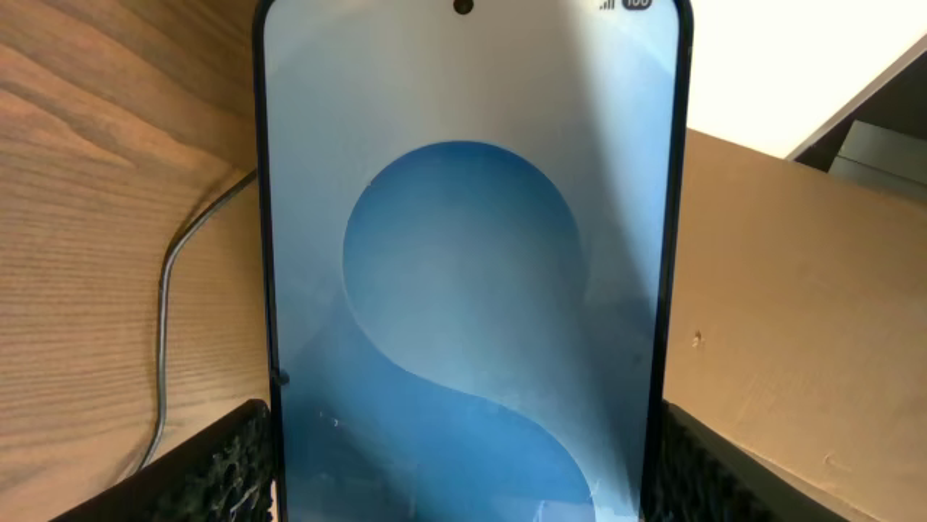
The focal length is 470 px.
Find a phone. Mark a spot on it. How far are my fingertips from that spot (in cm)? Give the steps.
Where the fingertips would meet: pixel (462, 428), depth ≈ 9.5 cm
Phone: pixel (471, 121), depth ≈ 8.3 cm
Forward = object depth - fingertip depth = 8.3 - 9.5 = -1.2 cm
Right of the fingertips ≈ 0.2 cm
Down from the fingertips ≈ -5.9 cm
Straight-line distance = √(forward² + right² + down²) = √((-1.2)² + 0.2² + (-5.9)²) = 6.0 cm
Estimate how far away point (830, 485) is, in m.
0.616
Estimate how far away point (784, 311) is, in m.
0.658
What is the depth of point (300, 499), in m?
0.099
